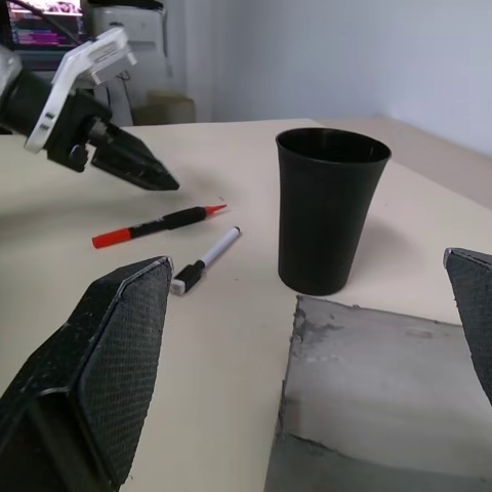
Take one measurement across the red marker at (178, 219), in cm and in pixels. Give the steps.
Physical size ≈ 13.8 cm
Endpoints: (93, 245), (226, 205)
Size in pixels = sqrt((226 - 93)^2 + (245 - 205)^2) = 139 px
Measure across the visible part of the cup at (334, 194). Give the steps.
Physical size ≈ 12.9 cm
Endpoints: (334, 129), (334, 292)
Size in pixels = 292 - 129 = 163 px
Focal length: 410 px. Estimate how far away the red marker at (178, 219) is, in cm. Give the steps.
Distance from the camera = focal length * physical size / size in pixels = 410 * 13.8 / 139 = 40.7 cm
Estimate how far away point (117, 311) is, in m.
0.07
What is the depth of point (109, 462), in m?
0.07
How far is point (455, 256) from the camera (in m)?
0.10
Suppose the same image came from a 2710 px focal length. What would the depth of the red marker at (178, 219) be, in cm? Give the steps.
Distance from the camera = focal length * physical size / size in pixels = 2710 * 13.8 / 139 = 269.1 cm
